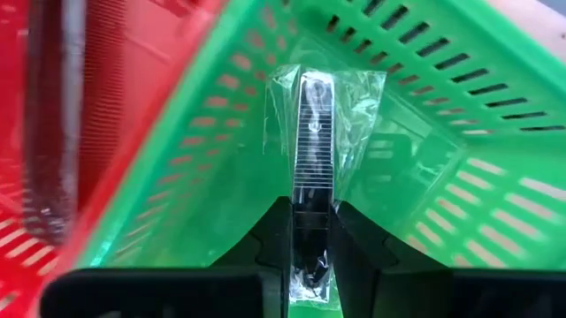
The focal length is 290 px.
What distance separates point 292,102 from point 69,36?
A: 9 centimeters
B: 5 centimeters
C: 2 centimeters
A
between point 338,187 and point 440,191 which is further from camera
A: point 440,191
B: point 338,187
A
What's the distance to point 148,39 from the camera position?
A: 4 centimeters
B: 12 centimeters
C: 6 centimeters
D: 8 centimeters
B
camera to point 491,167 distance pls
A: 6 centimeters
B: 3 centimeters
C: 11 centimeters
C
